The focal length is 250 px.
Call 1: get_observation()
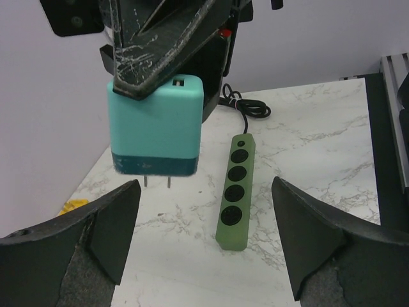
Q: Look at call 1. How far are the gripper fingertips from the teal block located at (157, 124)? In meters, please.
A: 0.058 m
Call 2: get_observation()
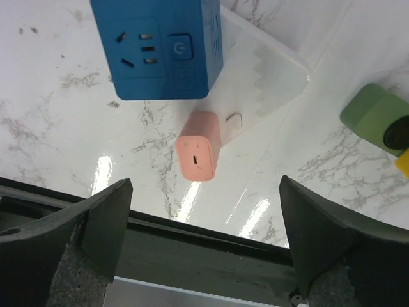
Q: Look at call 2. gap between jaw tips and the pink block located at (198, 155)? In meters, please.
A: 0.044 m
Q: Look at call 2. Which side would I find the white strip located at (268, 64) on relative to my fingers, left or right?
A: right
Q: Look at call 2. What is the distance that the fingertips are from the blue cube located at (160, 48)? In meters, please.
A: 0.080 m
